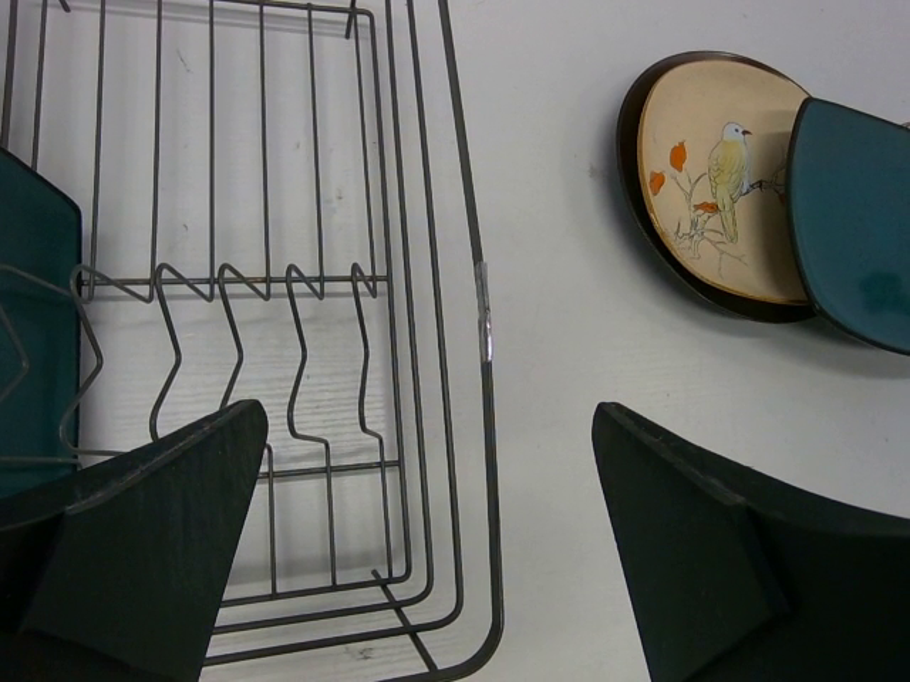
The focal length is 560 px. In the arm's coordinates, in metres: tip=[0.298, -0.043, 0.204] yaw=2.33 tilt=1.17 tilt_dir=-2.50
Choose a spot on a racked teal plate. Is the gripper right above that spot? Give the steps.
Racked teal plate: at (29, 328)
Going straight down, the gripper lands at: (358, 462)
Gap right in the image ≈ -0.158 m
Gap up in the image ≈ 0.052 m
Image right, in the arm's axes = (cos(yaw), sin(yaw)) = (cos(2.33), sin(2.33)) = (-0.688, 0.725)
Image up, in the arm's axes = (-sin(yaw), cos(yaw)) = (-0.725, -0.688)
Move = gap right · image right + gap up · image up = -0.158 · (-0.688, 0.725) + 0.052 · (-0.725, -0.688) = (0.071, -0.150) m
New position = tip + move = (0.298, -0.043) + (0.071, -0.150) = (0.369, -0.193) m
Length of the move = √(0.071² + (-0.150)²) = 0.166 m
Lined up (within 0.02 m)? 0.166 ≥ 0.02, so no
